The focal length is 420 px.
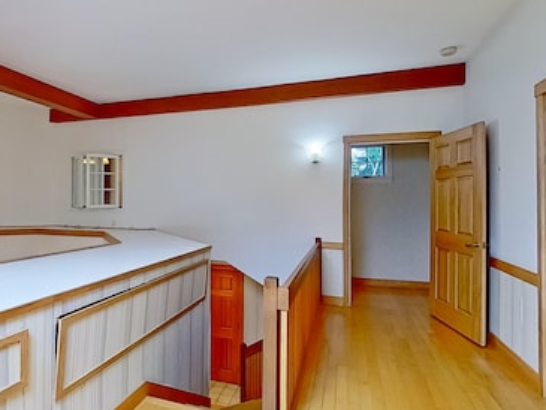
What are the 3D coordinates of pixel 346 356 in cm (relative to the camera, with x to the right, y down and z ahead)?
(54, 116, 333)

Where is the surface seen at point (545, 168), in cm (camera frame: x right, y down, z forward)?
(164, -23, 278)

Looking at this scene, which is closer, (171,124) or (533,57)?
(533,57)

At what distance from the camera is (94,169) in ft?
19.6

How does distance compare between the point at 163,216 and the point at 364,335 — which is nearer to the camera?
the point at 364,335

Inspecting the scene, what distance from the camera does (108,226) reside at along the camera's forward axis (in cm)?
583

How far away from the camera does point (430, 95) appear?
478 centimetres

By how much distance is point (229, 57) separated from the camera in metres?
4.08

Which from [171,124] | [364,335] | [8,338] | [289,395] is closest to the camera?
[8,338]

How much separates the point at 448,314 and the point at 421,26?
261cm

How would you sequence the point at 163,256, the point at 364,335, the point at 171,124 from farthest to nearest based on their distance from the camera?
the point at 171,124 → the point at 364,335 → the point at 163,256

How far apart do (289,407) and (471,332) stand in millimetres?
2093

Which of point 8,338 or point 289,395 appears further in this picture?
point 289,395

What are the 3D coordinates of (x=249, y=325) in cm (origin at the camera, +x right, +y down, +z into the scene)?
(-35, 161, 564)

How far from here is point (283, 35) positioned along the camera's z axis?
358 centimetres

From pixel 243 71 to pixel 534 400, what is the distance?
370 centimetres

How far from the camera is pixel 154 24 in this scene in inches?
127

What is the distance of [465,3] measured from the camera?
10.4 feet

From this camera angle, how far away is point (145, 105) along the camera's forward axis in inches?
221

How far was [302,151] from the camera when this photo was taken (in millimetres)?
5136

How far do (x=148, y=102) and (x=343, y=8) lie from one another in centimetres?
335

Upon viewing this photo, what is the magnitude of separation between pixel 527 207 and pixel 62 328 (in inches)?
118

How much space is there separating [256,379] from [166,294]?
10.8 ft
